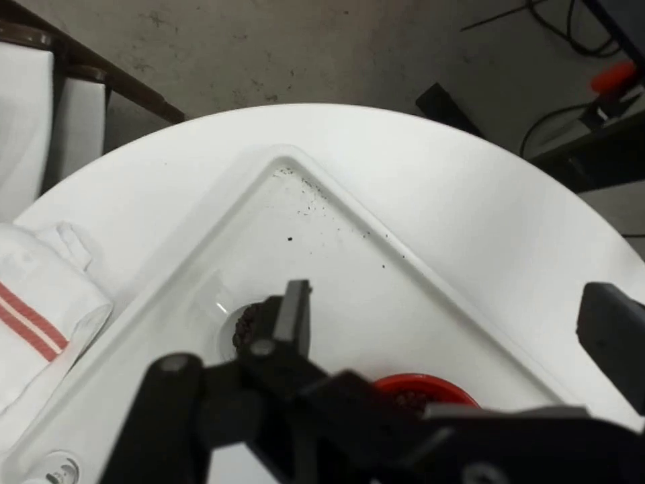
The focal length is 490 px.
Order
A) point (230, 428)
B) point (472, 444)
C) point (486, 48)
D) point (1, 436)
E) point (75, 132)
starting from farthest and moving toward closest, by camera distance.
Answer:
point (486, 48), point (75, 132), point (1, 436), point (230, 428), point (472, 444)

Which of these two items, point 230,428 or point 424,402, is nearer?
point 230,428

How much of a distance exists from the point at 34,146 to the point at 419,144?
542 millimetres

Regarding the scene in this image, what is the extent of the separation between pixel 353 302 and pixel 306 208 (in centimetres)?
10.8

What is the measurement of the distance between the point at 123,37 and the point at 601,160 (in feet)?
4.039

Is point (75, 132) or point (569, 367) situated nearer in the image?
point (569, 367)

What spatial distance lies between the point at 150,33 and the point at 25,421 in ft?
3.759

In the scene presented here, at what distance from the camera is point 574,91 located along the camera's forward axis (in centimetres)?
129.6

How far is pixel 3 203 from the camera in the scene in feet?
2.368

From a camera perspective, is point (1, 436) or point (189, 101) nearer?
point (1, 436)

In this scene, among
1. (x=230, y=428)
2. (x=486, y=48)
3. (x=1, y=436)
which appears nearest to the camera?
(x=230, y=428)

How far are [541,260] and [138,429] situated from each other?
49.4 cm

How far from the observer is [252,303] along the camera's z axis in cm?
50.8

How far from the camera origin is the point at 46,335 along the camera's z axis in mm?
480

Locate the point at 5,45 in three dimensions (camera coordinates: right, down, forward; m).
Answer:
(-0.431, -0.268, 0.696)

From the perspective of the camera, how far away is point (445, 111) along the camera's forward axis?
1288 millimetres

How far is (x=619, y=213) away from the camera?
4.362 feet

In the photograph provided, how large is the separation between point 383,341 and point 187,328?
204mm

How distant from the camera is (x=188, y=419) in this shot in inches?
3.67

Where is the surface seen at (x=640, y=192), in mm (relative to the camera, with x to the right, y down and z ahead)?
(886, -138, 1329)

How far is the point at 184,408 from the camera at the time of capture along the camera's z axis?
9.6 centimetres

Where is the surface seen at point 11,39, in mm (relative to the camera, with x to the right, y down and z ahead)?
(-417, -273, 689)

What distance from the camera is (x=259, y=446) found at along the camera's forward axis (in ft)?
0.379
